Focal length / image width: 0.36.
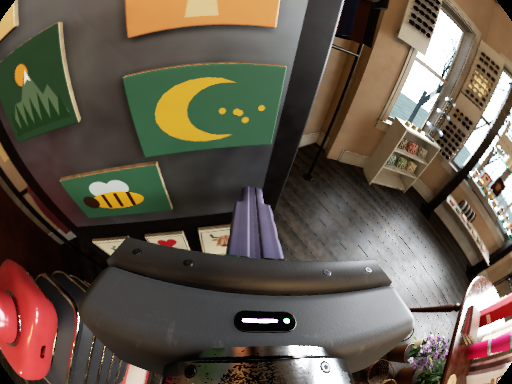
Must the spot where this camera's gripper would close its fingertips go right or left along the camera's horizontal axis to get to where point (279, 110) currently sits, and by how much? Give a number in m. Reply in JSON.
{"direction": "right", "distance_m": 0.025}

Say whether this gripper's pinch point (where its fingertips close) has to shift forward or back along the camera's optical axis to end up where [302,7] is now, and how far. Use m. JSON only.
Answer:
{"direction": "back", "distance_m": 0.134}

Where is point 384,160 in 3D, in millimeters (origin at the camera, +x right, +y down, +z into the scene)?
(1356, -332, 1614)

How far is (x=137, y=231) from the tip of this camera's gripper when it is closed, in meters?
0.169

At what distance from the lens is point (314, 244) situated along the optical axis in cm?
132.1

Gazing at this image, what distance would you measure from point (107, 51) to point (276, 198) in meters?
0.232

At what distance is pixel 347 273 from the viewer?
0.072 m

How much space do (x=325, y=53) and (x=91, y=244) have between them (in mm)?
400

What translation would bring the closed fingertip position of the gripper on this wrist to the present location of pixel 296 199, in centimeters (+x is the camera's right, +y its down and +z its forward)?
(35.7, 5.9, 137.2)

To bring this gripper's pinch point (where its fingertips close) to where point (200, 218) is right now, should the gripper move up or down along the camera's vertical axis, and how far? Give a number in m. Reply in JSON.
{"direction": "down", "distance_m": 0.029}

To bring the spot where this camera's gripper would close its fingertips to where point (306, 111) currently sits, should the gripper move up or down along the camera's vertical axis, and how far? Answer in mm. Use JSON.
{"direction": "up", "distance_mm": 75}

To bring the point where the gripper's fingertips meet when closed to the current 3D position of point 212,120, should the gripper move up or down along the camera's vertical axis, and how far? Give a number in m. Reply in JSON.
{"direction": "up", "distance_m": 0.058}

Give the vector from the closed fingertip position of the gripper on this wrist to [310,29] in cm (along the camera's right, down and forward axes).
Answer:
(4.3, -11.6, -12.0)

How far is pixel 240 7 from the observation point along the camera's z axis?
0.067m

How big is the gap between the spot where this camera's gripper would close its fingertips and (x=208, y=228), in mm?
86

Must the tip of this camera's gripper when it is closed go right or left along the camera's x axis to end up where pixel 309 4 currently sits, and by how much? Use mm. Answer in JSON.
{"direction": "right", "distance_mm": 41}

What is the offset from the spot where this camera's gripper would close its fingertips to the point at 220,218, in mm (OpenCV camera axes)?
(-42, 30, 36)

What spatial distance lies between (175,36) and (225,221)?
8.74 inches

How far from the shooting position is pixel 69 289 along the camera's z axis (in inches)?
13.88

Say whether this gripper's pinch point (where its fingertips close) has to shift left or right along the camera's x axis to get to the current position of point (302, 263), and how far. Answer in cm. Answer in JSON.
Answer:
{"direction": "right", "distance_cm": 2.7}
